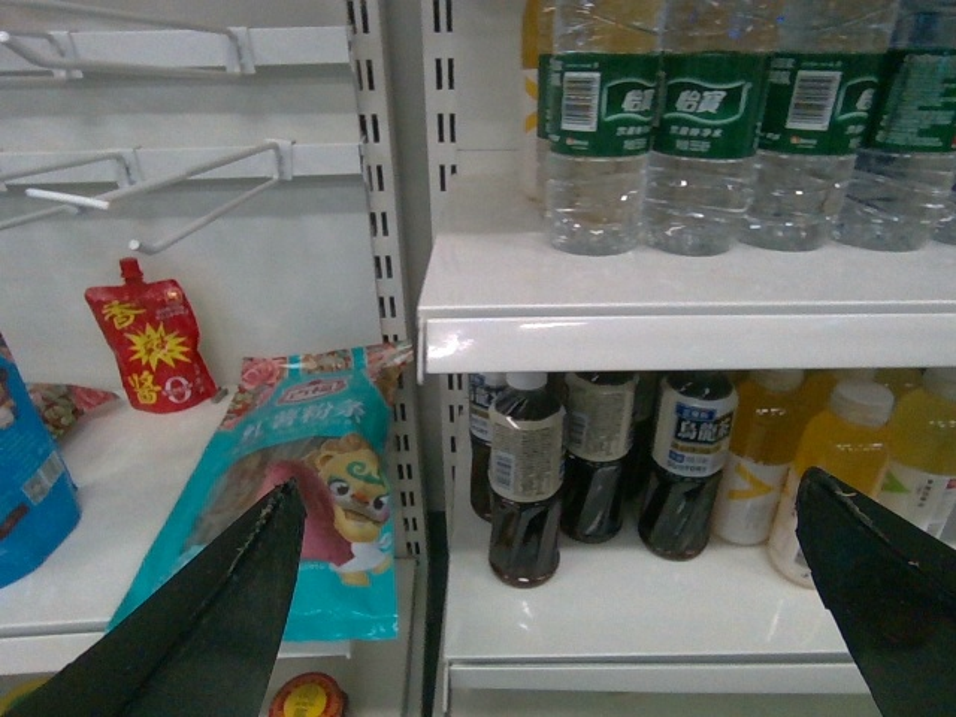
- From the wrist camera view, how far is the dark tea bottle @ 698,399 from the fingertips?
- About 0.400 m.
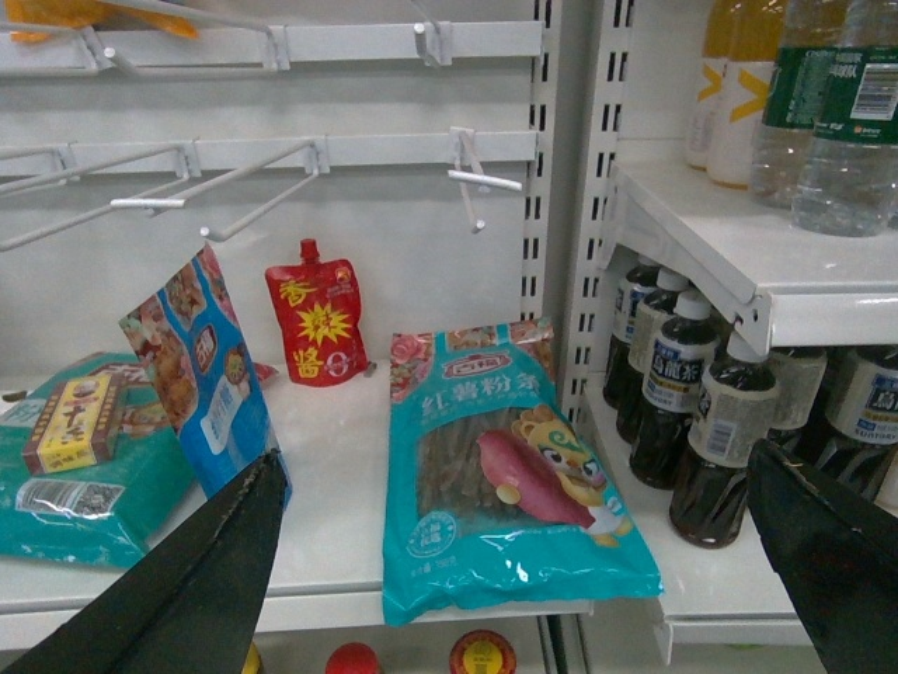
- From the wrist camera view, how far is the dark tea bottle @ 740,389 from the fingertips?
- About 0.409 m.
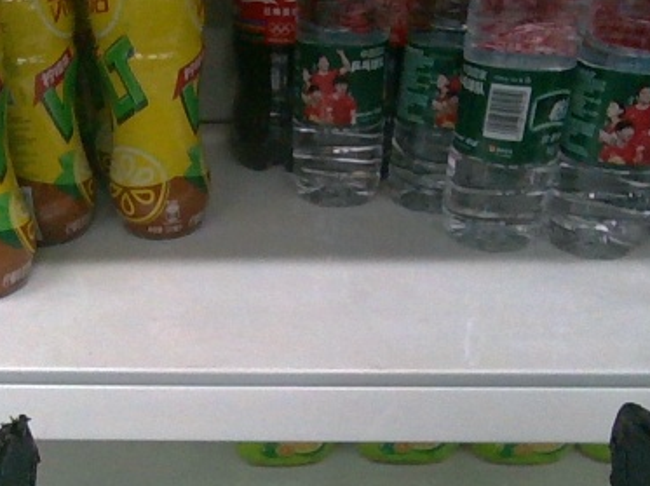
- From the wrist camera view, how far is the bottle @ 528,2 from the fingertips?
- About 0.361 m.
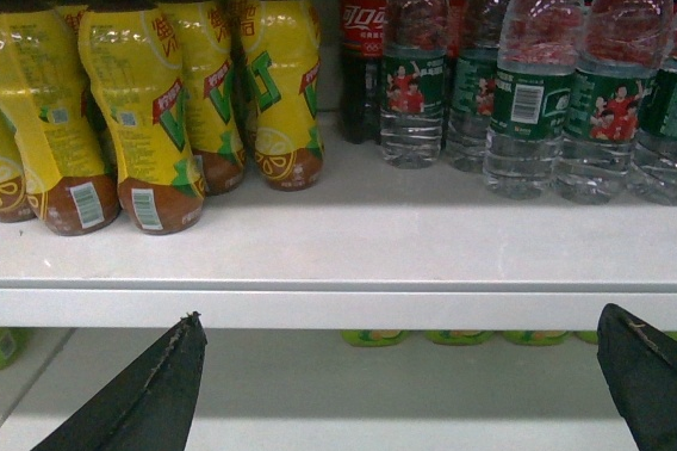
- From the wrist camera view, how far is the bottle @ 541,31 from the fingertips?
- About 0.360 m.
